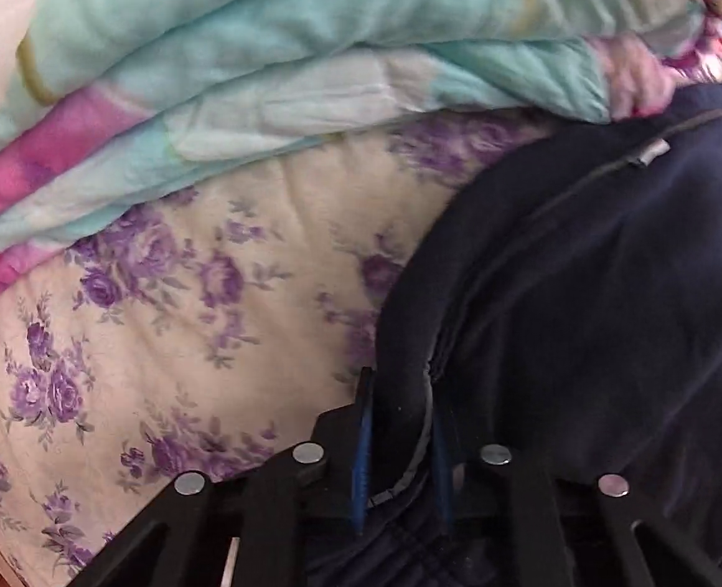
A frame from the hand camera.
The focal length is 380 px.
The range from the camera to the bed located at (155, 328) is 0.122 m.
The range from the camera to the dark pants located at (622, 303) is 0.123 m.
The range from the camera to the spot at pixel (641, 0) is 0.068 m.
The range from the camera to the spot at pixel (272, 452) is 0.121 m.
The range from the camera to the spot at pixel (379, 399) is 0.108 m.
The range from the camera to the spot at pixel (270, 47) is 0.076 m.
